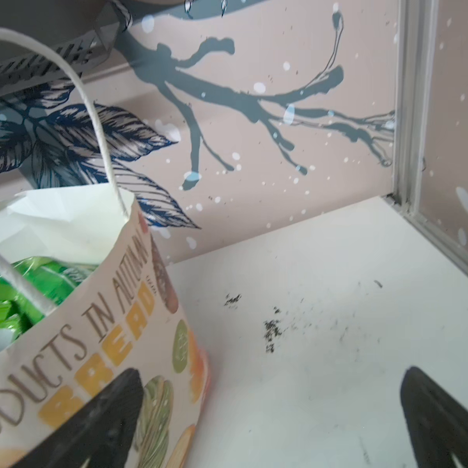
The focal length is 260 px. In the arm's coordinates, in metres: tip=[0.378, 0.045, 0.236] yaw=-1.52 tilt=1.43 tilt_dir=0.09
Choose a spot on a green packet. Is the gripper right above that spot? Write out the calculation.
Green packet: pixel (56, 277)
Going straight down, the gripper lands: below the picture
Gap right in the picture ≈ -0.136 m
Gap up in the picture ≈ 0.072 m
Picture right, in the arm's axes = (cos(yaw), sin(yaw)) = (cos(-1.52), sin(-1.52)) = (0.051, -0.999)
Picture up, in the arm's axes = (-sin(yaw), cos(yaw)) = (0.999, 0.051)
Move = gap right × picture right + gap up × picture up = -0.136 × (0.051, -0.999) + 0.072 × (0.999, 0.051) = (0.065, 0.140) m
New position = tip + move = (0.378, 0.045) + (0.065, 0.140) = (0.443, 0.185) m
Length of the move = √(0.065² + 0.140²) = 0.154 m
Lined up (within 0.02 m)? 0.154 ≥ 0.02, so no
